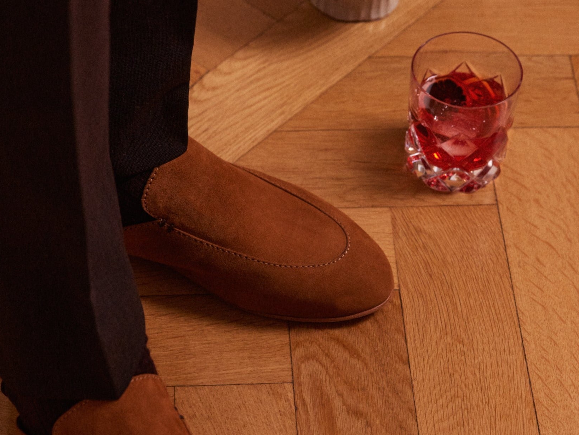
**How much jaw opening does the crystal tumbler glass located at (460, 110) require in cm? Return JSON.**
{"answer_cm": 7.2}

